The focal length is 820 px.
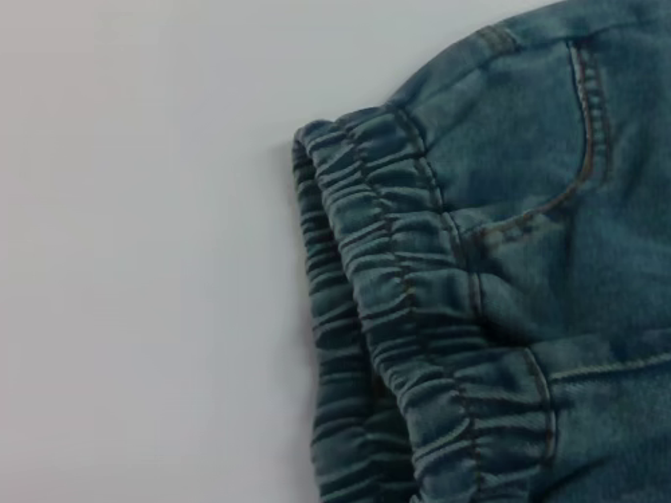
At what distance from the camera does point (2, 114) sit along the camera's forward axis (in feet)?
1.145

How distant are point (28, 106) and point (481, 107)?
0.190 meters

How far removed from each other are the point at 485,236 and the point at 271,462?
106 millimetres

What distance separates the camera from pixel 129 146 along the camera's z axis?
0.336m

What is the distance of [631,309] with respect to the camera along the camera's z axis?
0.269 m

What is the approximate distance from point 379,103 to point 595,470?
166 mm

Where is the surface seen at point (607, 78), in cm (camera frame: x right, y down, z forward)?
(10.8, -6.9, 32.4)

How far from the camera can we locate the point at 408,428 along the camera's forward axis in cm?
24.8

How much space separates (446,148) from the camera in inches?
12.03

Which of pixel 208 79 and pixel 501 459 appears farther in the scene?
pixel 208 79

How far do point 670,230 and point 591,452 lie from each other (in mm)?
91

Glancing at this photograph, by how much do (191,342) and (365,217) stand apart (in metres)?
0.076

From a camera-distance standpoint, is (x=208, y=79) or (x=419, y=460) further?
(x=208, y=79)

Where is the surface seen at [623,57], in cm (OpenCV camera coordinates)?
(11.6, -7.8, 32.9)

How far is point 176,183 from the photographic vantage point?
32.5 cm

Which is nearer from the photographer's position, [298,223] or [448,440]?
[448,440]

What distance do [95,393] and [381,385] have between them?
0.100 m

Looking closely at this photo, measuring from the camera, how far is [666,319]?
0.266 m

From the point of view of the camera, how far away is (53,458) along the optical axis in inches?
10.80

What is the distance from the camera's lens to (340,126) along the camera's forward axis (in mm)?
309

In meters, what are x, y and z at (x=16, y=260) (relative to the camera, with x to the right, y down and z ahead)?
(-0.120, 0.004, 0.313)
